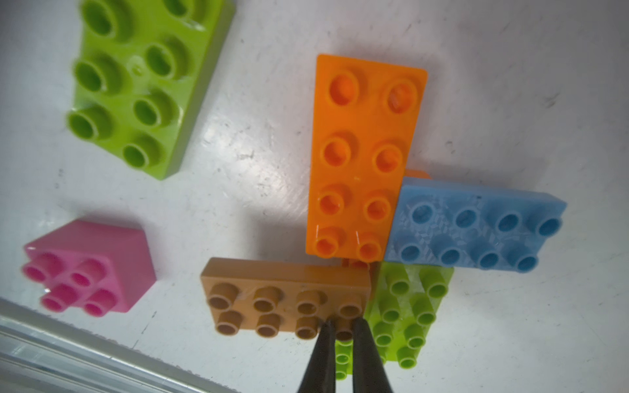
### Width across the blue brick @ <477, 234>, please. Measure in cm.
3.2 centimetres, roughly.

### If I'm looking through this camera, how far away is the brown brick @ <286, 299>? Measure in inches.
Close to 3.6 inches.

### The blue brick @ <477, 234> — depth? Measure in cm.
Roughly 8.7 centimetres.

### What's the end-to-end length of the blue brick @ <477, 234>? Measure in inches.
That's around 2.4 inches.

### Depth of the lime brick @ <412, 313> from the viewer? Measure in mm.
Approximately 102 millimetres.

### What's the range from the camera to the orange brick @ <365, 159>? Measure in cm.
7.7 centimetres.

